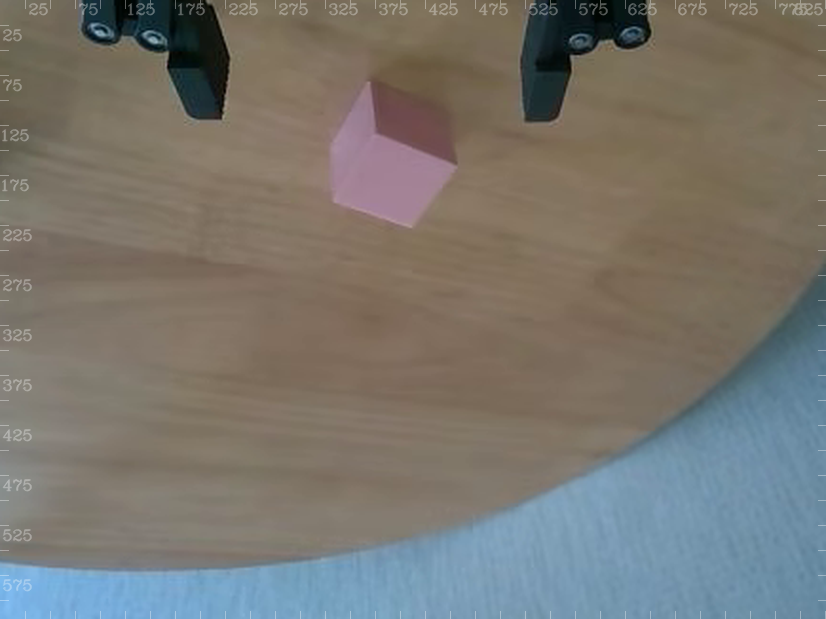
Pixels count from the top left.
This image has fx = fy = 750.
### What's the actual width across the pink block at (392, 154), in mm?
41 mm

